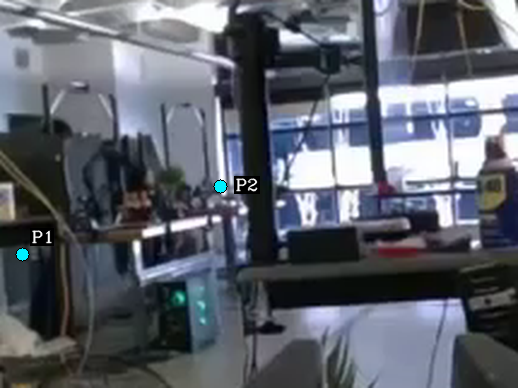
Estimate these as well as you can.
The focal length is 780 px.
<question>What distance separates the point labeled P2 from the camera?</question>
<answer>4.98 metres from the camera.</answer>
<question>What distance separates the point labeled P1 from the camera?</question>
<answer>Estimated at 4.59 metres.</answer>
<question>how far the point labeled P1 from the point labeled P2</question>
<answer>1.25 metres</answer>
